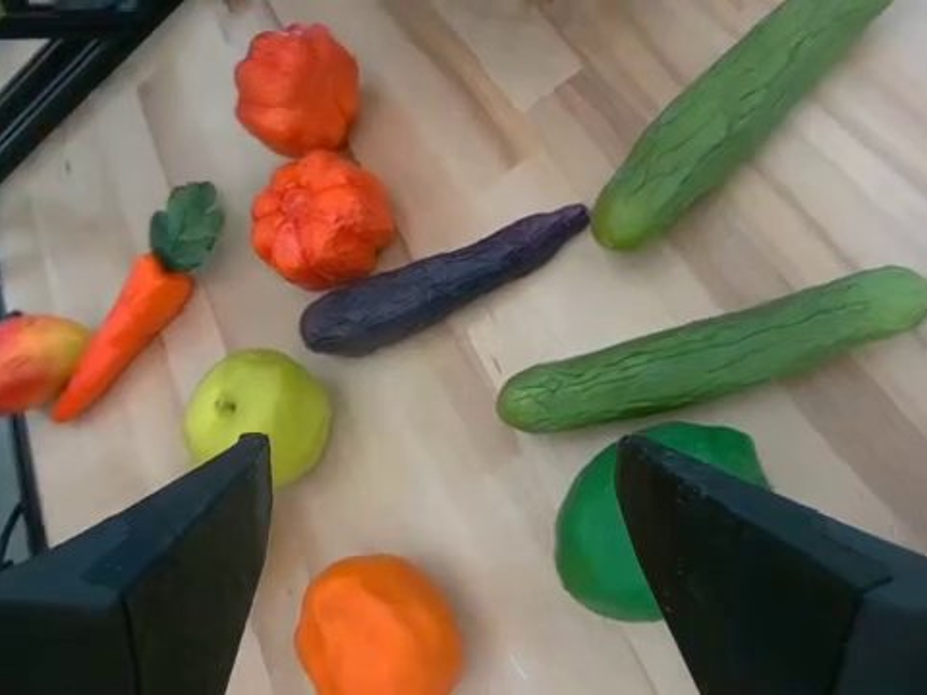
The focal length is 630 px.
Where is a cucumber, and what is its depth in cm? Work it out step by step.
Location: (694, 363)
Endpoints: (707, 318), (728, 392)
Apparent span = √((728 - 707)² + (392 - 318)²) = 77 px
Physical span ≈ 3.2 cm
Depth = focal length · physical span / apparent span = 630 · 3.2 / 77 = 26.2 cm
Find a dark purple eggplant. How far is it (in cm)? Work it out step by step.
Location: (367, 315)
Endpoints: (303, 339), (570, 238)
Apparent span = √((570 - 303)² + (339 - 238)²) = 285 px
Physical span ≈ 15.4 cm
Depth = focal length · physical span / apparent span = 630 · 15.4 / 285 = 34.0 cm
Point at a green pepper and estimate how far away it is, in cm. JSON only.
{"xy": [595, 553], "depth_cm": 23.6}
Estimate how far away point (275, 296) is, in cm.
40.5
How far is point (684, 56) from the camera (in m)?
0.319
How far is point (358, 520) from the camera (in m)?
0.341
